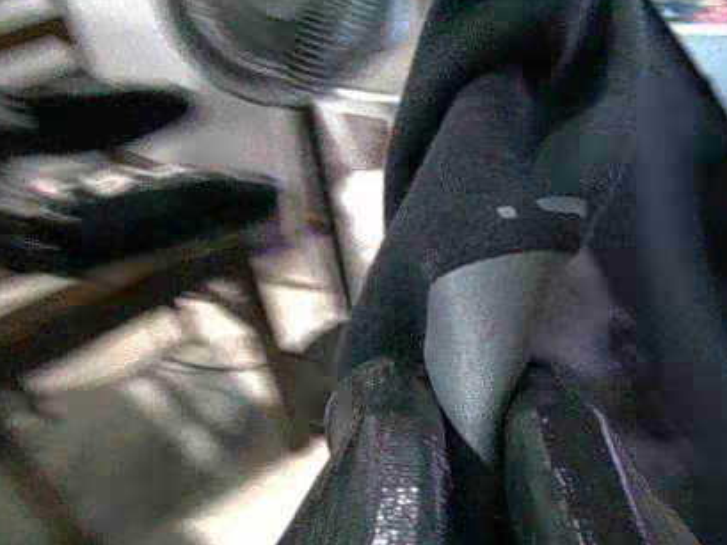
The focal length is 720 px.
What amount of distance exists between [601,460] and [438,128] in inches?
2.67

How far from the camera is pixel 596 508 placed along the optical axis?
0.201ft

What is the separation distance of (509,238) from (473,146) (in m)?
0.022

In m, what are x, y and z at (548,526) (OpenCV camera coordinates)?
(0.016, 0.022, 0.061)

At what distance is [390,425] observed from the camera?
7.2 centimetres

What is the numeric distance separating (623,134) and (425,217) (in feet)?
0.137

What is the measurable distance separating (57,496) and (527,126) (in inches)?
37.22

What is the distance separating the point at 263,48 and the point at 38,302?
39.7 centimetres

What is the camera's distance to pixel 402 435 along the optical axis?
0.070 metres

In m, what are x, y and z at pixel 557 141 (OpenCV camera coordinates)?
(0.029, -0.019, 0.107)

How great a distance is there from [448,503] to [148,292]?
86.4cm

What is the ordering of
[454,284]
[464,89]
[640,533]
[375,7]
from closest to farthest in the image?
[640,533]
[454,284]
[464,89]
[375,7]

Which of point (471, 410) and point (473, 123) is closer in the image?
point (471, 410)

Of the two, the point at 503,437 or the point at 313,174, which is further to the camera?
the point at 313,174

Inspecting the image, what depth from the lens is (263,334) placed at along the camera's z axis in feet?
3.272

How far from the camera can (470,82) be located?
118 millimetres

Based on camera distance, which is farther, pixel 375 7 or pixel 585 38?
pixel 375 7

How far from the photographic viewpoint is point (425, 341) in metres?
0.084

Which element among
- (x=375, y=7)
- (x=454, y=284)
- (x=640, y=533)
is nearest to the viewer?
(x=640, y=533)

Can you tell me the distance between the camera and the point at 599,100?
11.8cm

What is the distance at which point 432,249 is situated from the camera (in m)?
0.090

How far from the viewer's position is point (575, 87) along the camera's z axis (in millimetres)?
118

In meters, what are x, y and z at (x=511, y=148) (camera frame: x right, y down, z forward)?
(0.021, -0.017, 0.102)
